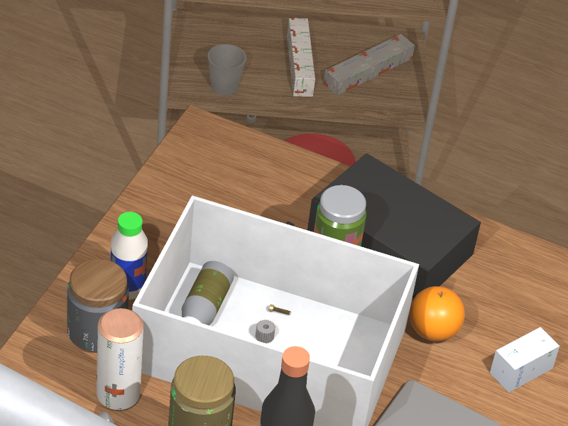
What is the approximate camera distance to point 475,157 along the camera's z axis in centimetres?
380.5

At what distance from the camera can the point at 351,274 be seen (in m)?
2.243

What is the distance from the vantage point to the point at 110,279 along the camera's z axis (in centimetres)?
216.5

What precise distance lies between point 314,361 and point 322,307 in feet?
0.733

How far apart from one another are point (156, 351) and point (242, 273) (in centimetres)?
20.4

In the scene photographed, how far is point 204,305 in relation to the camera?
7.288ft

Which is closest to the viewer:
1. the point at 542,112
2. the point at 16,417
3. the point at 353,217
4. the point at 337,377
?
the point at 16,417

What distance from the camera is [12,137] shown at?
3722mm

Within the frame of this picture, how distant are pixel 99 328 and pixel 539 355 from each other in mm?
552

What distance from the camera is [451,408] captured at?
218.3 centimetres

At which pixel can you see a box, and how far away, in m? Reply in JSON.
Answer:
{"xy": [408, 221], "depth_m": 2.328}

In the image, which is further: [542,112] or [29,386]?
[542,112]

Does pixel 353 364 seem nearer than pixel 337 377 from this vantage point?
No

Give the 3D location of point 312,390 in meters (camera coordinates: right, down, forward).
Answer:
(0.034, 0.210, 2.109)

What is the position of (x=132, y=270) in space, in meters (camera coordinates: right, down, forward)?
(-0.191, 0.073, 2.239)

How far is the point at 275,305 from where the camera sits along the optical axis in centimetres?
228.7

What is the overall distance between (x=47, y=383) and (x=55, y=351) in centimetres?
5.1

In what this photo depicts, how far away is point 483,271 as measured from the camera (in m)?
2.366
